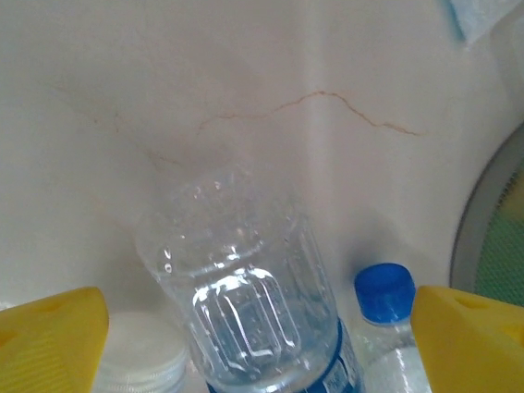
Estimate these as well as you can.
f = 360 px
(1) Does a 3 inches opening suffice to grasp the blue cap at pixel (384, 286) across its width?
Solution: Yes
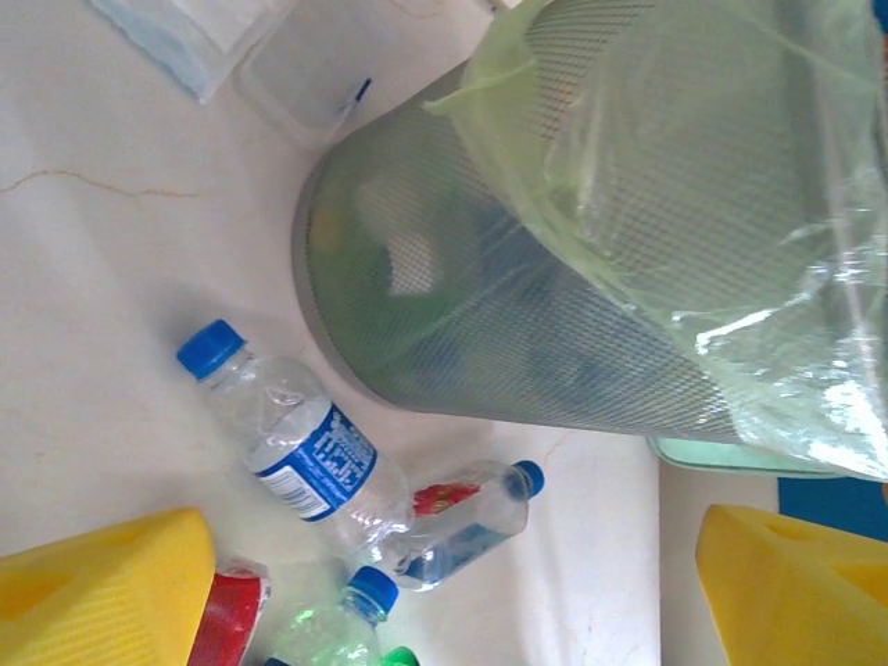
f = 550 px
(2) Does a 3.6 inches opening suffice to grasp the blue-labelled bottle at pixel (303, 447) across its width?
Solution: Yes
